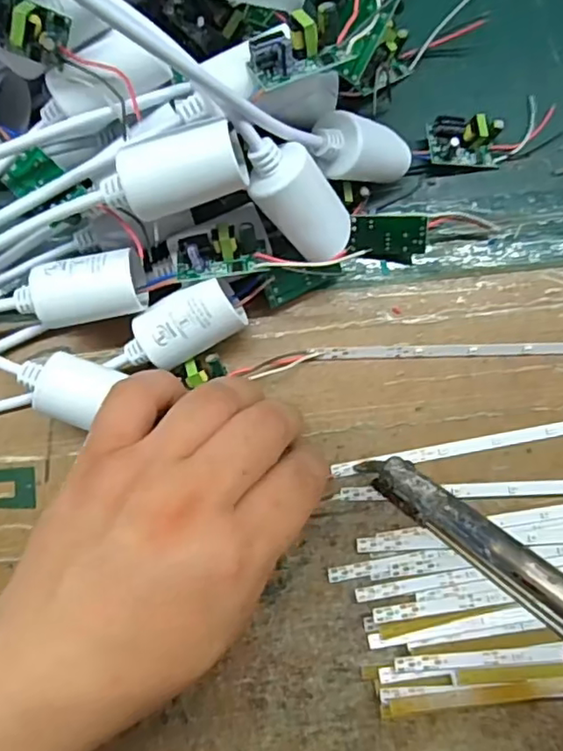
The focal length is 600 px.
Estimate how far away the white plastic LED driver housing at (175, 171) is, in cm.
21.5
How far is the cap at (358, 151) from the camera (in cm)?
26.1
